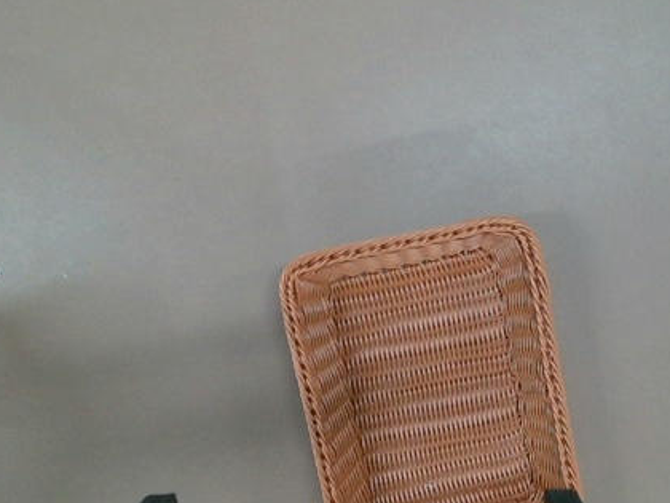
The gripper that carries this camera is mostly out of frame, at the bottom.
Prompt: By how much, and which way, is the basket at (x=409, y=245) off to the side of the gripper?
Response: right 2 centimeters

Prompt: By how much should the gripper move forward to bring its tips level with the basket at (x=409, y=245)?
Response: around 42 centimeters

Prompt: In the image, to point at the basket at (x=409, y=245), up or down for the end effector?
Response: up

